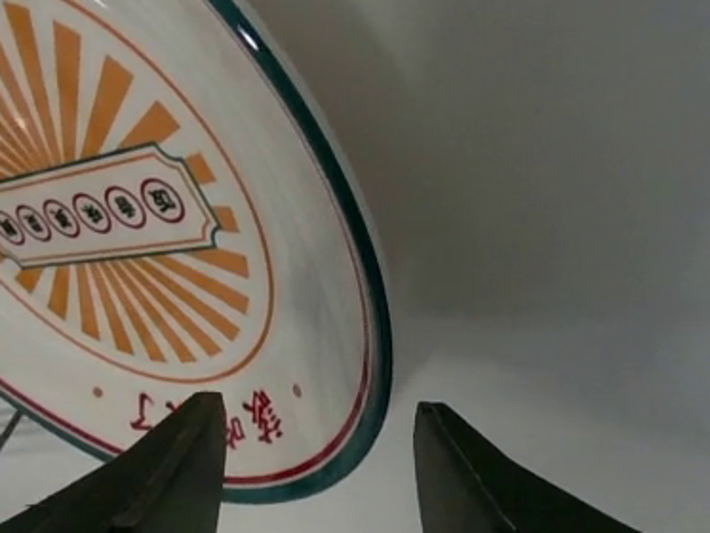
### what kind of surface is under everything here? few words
a plain, pale, smooth surface

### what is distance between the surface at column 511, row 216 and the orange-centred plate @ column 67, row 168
Straight line: 111 mm.

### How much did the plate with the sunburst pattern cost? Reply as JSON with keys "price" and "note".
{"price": null, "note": "can't tell the price from the photo"}

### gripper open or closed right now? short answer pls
open

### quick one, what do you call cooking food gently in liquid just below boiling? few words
simmering

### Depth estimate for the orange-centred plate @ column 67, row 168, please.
The camera is 185 mm from the orange-centred plate @ column 67, row 168.

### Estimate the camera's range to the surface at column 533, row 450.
176 mm.

